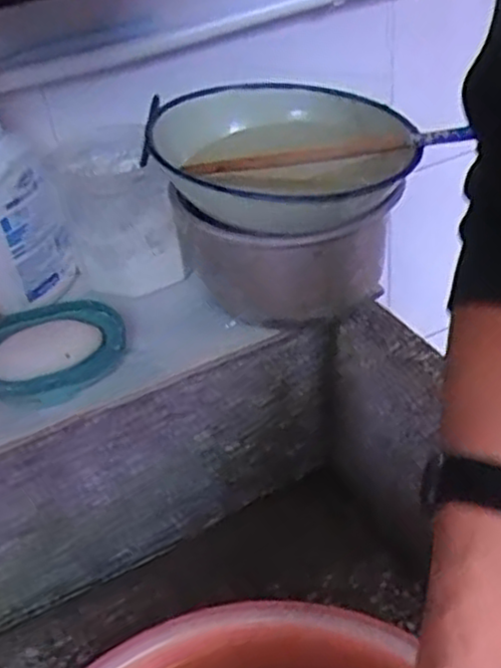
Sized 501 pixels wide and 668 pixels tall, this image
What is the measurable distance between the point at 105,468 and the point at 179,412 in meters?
0.074

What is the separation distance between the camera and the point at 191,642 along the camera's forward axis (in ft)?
1.676

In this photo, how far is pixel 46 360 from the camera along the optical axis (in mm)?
560

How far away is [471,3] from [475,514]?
0.638m

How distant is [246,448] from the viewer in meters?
0.674

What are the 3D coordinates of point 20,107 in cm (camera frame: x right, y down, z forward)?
(-17.1, -16.8, 58.1)

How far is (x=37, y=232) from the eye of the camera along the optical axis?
59.3cm

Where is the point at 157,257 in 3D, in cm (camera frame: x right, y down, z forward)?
(-7.4, -6.1, 61.6)

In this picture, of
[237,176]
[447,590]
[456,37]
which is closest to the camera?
[447,590]

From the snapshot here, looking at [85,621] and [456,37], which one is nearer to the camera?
[85,621]

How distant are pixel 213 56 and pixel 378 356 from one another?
0.941 feet

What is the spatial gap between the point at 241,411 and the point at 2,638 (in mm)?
278

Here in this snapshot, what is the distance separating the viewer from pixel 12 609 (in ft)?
2.108

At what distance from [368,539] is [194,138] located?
0.375m

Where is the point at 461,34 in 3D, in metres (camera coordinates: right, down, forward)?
(0.217, -0.307, 0.781)

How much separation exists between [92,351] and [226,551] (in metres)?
0.241

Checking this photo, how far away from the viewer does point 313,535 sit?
68.7 centimetres

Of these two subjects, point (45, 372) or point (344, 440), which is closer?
point (45, 372)

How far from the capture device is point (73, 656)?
2.043ft

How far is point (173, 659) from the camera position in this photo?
509 mm

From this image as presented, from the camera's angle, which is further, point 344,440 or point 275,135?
point 344,440

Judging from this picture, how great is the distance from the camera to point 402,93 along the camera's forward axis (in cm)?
77.8

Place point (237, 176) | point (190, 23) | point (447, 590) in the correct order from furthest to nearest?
point (190, 23)
point (237, 176)
point (447, 590)
